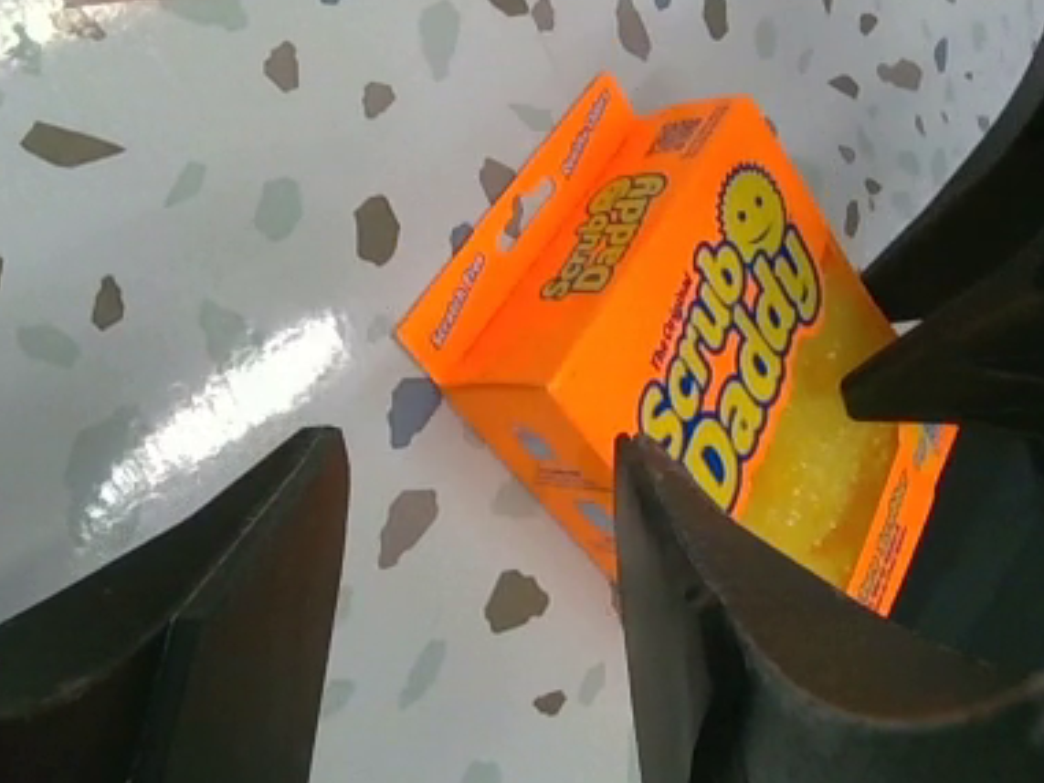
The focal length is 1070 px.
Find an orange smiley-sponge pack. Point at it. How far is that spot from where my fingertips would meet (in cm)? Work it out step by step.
Where the fingertips would meet: pixel (476, 448), depth ≈ 14.8 cm
Orange smiley-sponge pack: pixel (678, 302), depth ≈ 24.9 cm
Forward = object depth − fingertip depth = 24.9 − 14.8 = 10.1 cm
Right of the fingertips ≈ 4.1 cm
Down from the fingertips ≈ -1.7 cm
Total distance = √(forward² + right² + down²) = √(10.1² + 4.1² + (-1.7)²) = 11.0 cm
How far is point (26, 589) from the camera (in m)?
0.191
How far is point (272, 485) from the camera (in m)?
0.117
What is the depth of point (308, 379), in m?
0.231
